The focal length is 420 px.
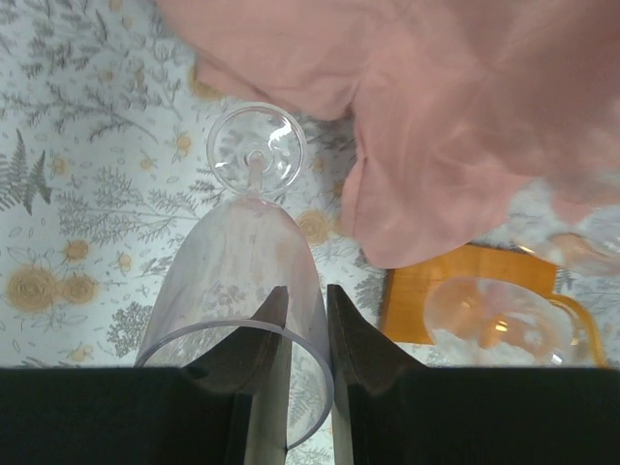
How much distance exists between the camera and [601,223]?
0.243 metres

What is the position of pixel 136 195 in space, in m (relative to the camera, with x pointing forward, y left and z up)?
(0.411, 0.171, 0.037)

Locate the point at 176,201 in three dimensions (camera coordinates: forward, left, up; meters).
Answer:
(0.419, 0.133, 0.032)

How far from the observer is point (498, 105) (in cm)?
35.2

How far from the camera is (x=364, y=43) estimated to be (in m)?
0.331

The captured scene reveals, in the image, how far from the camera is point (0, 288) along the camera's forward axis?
1.293ft

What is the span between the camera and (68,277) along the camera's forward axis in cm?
40.5

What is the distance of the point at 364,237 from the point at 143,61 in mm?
271

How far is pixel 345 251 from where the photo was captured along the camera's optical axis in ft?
1.514

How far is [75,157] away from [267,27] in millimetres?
221

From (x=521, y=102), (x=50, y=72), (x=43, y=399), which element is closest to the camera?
(x=43, y=399)

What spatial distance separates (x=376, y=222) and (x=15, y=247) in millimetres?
342

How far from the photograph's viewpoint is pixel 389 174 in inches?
14.69

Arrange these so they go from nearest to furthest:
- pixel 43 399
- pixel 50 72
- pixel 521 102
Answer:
1. pixel 43 399
2. pixel 521 102
3. pixel 50 72

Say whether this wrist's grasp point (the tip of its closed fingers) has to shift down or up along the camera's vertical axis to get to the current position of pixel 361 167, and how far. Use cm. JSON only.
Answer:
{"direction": "up", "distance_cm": 7.7}

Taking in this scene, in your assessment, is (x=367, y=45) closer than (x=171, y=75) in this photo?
Yes

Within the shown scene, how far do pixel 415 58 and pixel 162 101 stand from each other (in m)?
0.241

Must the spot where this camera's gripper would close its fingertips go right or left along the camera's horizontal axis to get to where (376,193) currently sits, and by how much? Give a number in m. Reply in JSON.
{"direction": "right", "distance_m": 0.059}

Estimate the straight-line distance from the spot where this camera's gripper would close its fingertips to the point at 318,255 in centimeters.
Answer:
30.6

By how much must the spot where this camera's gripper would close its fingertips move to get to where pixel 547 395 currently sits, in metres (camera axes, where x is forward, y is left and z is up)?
(-0.117, -0.018, 0.007)

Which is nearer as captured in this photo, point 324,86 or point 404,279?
point 324,86

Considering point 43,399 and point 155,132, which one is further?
point 155,132

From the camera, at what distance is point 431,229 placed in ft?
1.400

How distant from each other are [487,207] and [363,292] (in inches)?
6.53

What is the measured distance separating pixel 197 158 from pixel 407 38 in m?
0.226

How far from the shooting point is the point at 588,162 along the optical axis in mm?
312

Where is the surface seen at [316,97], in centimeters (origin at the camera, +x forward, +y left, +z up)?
(37.0, -0.6, 12.0)
